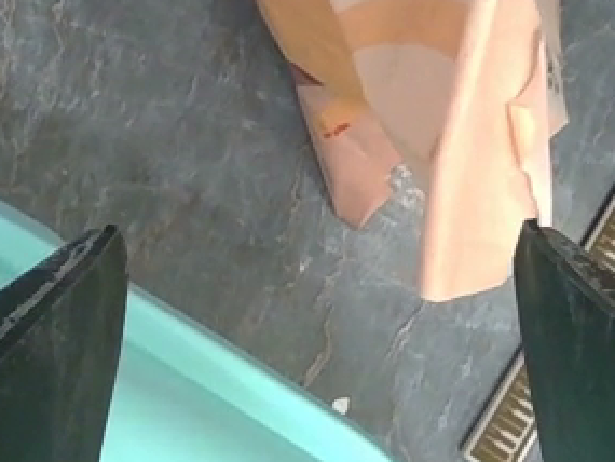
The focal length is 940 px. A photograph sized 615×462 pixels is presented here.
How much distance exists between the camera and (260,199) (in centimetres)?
35.7

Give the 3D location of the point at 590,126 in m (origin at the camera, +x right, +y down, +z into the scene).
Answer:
(0.115, -0.043, 0.374)

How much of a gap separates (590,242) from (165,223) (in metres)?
0.167

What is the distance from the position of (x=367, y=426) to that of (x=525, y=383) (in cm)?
6.3

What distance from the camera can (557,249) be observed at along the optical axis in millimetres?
132

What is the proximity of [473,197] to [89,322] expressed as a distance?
107 millimetres

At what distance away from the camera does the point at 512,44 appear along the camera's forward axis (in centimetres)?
20.6

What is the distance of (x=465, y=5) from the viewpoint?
0.693 ft

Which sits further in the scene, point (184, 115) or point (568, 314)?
point (184, 115)

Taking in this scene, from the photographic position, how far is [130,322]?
257mm

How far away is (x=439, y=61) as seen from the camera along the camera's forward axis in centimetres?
22.0

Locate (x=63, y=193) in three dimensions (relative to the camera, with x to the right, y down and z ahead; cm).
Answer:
(-9.0, -1.4, 34.7)

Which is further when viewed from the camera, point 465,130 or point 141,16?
point 141,16

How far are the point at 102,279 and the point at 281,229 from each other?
0.735 ft

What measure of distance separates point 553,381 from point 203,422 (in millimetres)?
139

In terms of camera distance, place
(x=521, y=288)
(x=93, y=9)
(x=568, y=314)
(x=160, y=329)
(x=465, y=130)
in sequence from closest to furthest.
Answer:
(x=568, y=314) → (x=521, y=288) → (x=465, y=130) → (x=160, y=329) → (x=93, y=9)

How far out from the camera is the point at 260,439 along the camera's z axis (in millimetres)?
256

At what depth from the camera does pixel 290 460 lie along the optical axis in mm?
257

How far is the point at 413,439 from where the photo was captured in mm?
369

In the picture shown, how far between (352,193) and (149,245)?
0.078m

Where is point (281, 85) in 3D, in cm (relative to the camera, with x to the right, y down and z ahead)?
(-1.0, -5.7, 35.7)

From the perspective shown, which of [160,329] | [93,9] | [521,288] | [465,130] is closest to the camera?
[521,288]
